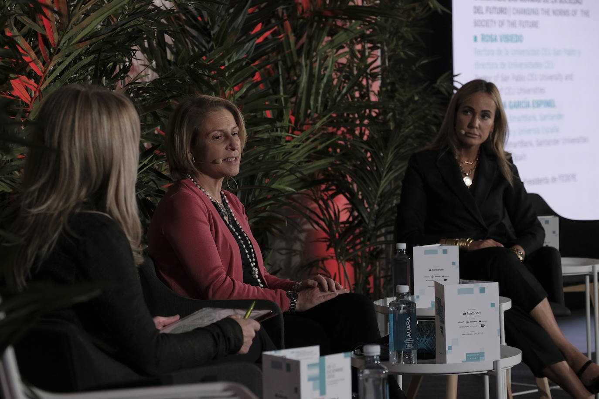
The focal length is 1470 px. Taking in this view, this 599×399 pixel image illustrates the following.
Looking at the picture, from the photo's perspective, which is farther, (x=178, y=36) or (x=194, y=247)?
(x=178, y=36)

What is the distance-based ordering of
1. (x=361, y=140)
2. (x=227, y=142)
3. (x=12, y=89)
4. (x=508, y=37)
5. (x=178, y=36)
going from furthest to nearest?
1. (x=508, y=37)
2. (x=361, y=140)
3. (x=178, y=36)
4. (x=227, y=142)
5. (x=12, y=89)

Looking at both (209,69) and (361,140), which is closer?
(209,69)

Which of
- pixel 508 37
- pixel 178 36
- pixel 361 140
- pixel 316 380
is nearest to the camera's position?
pixel 316 380

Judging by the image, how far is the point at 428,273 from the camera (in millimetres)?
5234

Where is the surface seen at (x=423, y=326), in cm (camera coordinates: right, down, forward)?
(39, 39, 457)

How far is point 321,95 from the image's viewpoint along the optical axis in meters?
8.24

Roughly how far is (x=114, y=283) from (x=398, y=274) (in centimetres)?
355

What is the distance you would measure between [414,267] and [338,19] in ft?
11.8

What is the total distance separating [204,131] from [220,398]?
238 centimetres

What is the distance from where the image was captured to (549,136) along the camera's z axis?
39.0 ft

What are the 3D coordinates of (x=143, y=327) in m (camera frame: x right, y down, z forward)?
(-0.31, 0.26, 2.92)

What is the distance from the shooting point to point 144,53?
22.3 ft

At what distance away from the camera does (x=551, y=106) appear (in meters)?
11.9

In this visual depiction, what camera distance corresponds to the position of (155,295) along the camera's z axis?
164 inches

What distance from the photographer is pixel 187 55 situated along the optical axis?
5957mm

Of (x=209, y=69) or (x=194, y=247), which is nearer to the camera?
(x=194, y=247)

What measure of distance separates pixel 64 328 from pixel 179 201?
78.6 inches

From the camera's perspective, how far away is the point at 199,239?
4.59m

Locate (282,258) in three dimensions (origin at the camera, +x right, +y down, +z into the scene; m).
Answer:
(-0.11, 0.38, 9.62)

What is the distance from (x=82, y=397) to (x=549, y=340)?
372cm

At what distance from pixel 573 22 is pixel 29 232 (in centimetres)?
982

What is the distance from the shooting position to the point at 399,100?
957cm
